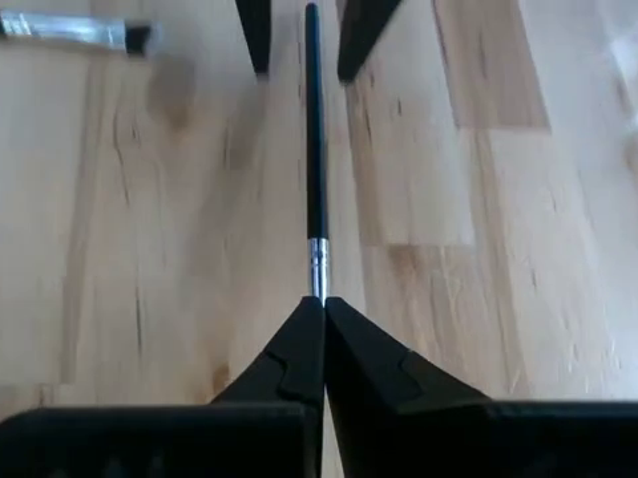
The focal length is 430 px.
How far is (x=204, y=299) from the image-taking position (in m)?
0.132

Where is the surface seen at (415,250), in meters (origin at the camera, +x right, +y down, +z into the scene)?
(0.033, 0.004, 0.153)

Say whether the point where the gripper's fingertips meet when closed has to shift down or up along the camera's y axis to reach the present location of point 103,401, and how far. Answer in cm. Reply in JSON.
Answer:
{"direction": "down", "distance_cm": 2.7}

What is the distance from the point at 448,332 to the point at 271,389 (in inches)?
3.90

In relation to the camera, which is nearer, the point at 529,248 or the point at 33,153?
the point at 33,153

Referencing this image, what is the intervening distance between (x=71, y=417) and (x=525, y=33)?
0.230m

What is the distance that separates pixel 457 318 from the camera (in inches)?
5.85

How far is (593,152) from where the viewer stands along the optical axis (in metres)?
0.186

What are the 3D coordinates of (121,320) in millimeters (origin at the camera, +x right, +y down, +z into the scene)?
(-59, 24, 124)

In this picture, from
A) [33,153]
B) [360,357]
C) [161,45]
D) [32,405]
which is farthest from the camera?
[161,45]

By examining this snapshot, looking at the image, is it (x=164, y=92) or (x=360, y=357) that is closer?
(x=360, y=357)

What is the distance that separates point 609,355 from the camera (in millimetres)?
157

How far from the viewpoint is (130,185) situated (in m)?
0.138

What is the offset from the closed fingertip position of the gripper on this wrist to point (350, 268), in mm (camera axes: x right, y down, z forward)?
(8, -9, 36)

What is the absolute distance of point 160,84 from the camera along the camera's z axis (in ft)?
0.501

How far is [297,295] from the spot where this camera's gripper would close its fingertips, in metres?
0.031

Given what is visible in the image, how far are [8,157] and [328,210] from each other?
0.107 meters

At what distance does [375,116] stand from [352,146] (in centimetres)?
1.7

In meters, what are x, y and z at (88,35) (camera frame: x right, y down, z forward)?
(-0.084, -0.074, 0.150)

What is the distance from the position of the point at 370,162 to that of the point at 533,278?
0.072 meters

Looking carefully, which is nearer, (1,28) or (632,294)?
(1,28)

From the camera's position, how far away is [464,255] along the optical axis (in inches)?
6.18

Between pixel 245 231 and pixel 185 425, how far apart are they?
111 mm

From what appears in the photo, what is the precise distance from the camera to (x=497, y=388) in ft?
0.471

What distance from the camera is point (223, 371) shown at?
12.6 centimetres

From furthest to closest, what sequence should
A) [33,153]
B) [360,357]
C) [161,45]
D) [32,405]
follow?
1. [161,45]
2. [33,153]
3. [32,405]
4. [360,357]

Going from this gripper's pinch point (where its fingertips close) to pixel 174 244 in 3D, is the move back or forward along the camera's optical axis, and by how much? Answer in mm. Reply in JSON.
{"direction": "forward", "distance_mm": 25}
